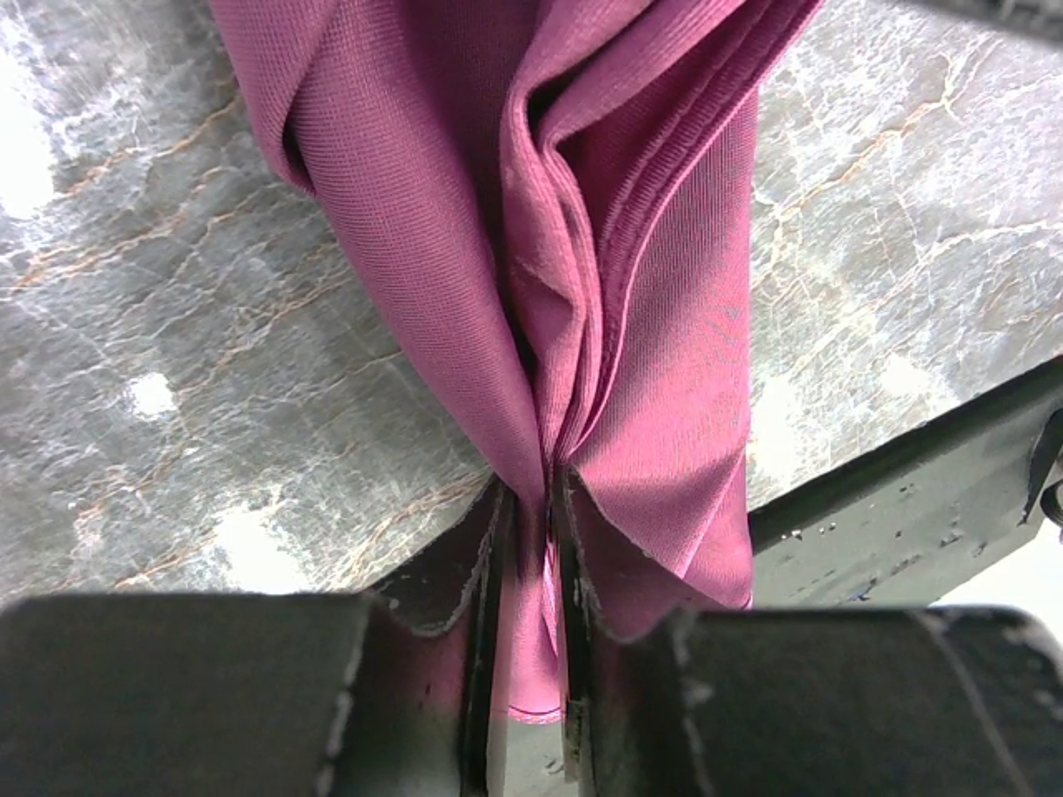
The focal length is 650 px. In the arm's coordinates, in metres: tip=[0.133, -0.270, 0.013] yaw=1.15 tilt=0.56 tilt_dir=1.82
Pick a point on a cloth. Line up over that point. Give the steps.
Cloth: pixel (640, 251)
Spot straight below the gripper: (521, 465)
Gap right in the image ≈ 0.014 m
Gap up in the image ≈ 0.056 m
Image right, in the arm's axes = (cos(yaw), sin(yaw)) = (cos(1.15), sin(1.15)) = (0.408, 0.913)
Image up, in the arm's axes = (-sin(yaw), cos(yaw)) = (-0.913, 0.408)
Move = gap right · image right + gap up · image up = 0.014 · (0.408, 0.913) + 0.056 · (-0.913, 0.408) = (-0.045, 0.036) m
New position = tip + move = (0.133, -0.270) + (-0.045, 0.036) = (0.088, -0.234) m
Distance to move = √((-0.045)² + 0.036²) = 0.058 m
Lined up already (within 0.02 m)? 0.058 ≥ 0.02, so no
